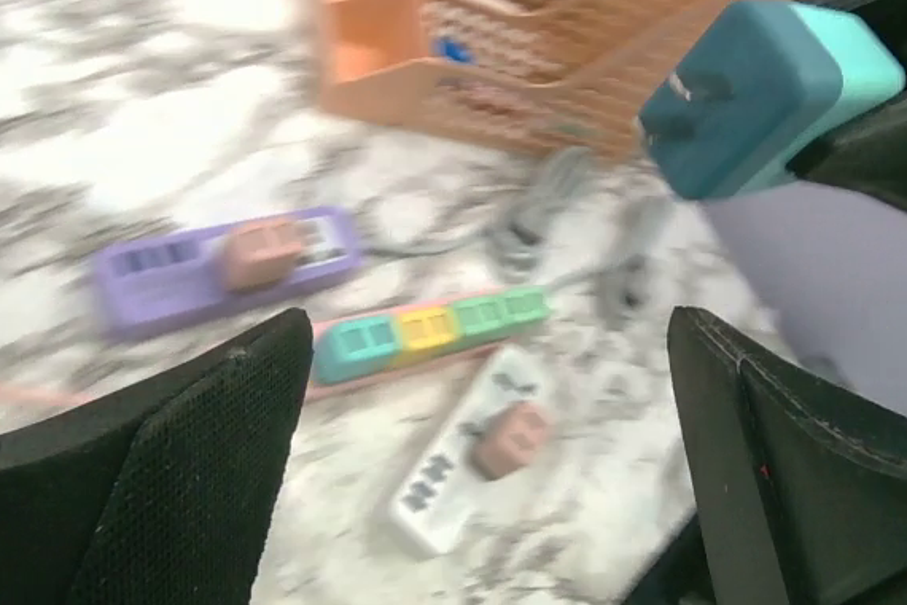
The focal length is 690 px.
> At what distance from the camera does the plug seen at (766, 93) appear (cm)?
14.4
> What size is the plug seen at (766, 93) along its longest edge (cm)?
5.8
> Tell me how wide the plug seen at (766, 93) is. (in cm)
3.3
